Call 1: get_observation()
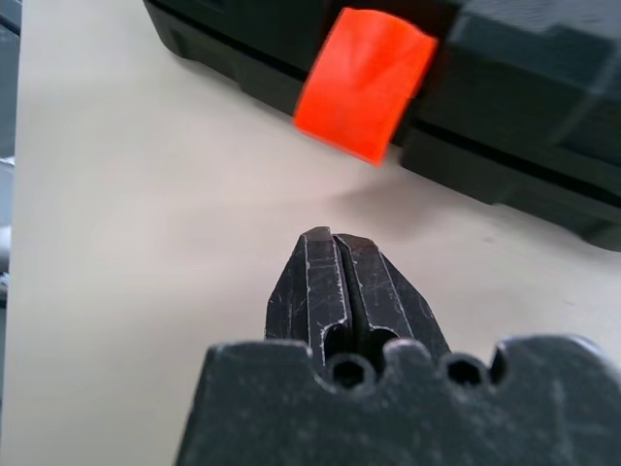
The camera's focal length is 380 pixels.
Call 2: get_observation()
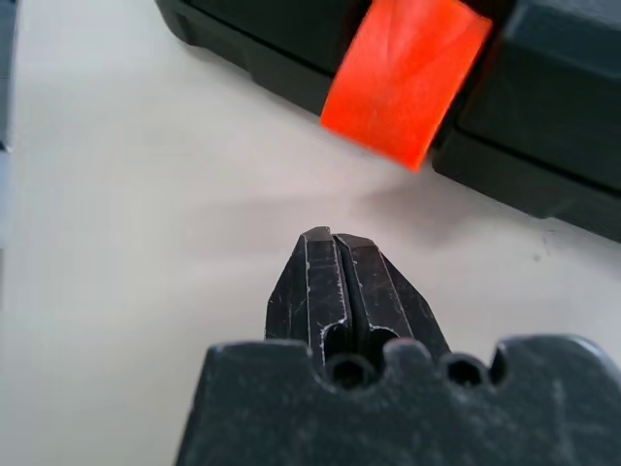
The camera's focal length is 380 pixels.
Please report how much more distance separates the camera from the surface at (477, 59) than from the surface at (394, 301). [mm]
Something like 28 millimeters.
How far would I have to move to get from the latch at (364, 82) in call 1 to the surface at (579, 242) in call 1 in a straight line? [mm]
It comes to 94 millimeters.
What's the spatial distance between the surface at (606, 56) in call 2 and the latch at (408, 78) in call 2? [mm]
Best guess: 41 millimeters.
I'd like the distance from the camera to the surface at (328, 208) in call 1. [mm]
Depth: 136 millimeters.
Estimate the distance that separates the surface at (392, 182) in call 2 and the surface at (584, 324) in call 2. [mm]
Straight line: 69 millimeters.
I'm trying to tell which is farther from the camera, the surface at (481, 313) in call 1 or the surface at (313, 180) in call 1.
Looks like the surface at (313, 180) in call 1.
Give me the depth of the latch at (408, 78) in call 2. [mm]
84 millimeters from the camera.
